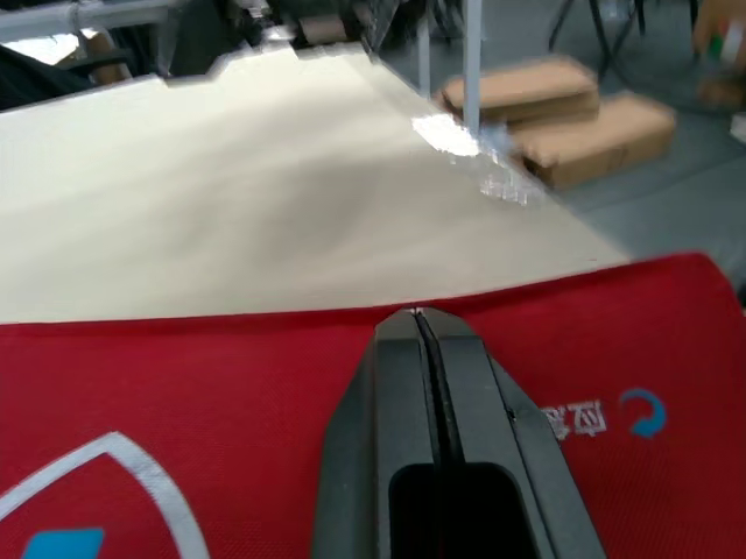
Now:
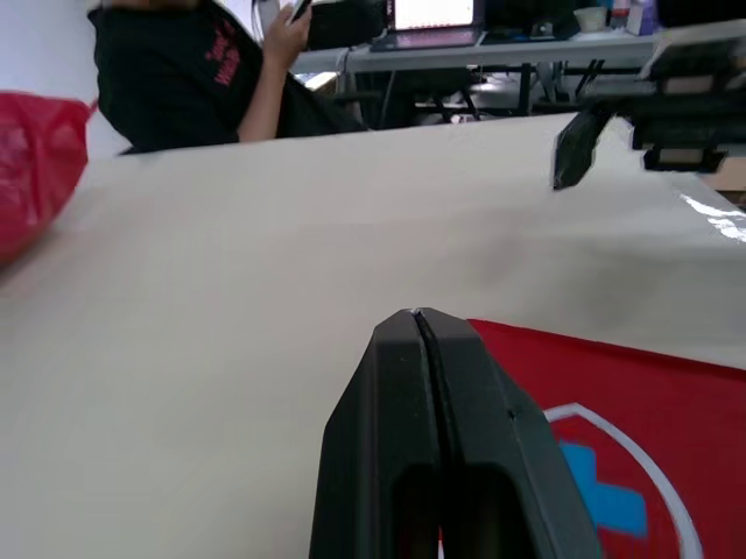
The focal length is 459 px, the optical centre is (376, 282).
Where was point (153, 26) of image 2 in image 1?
out of view
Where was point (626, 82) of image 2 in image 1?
out of view
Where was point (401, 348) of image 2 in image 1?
on the gripper
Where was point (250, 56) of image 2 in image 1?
out of view
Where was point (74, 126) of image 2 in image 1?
out of view
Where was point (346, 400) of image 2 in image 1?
on the gripper
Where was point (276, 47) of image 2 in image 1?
out of view
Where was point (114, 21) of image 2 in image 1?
out of view
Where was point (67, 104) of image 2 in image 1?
out of view
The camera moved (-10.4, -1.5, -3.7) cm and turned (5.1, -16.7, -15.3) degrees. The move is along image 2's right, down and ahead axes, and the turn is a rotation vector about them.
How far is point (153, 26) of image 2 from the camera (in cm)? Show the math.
Same point in image 1: out of view, so can't triangulate
Depth: about 78.8 cm
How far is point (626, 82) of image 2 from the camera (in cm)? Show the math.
Same point in image 1: out of view, so can't triangulate
Depth: about 23.8 cm
